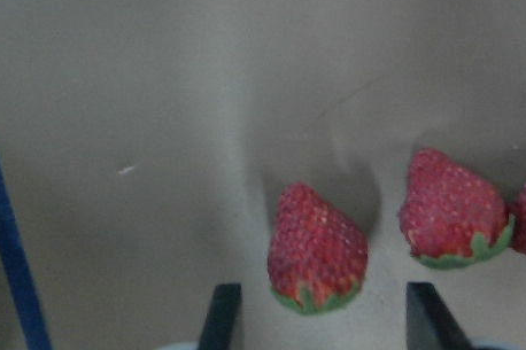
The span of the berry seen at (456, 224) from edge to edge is 3.1 cm.
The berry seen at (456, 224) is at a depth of 14.6 cm.
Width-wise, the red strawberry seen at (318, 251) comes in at 2.8 cm.
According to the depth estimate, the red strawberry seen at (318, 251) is 14.6 cm from the camera.
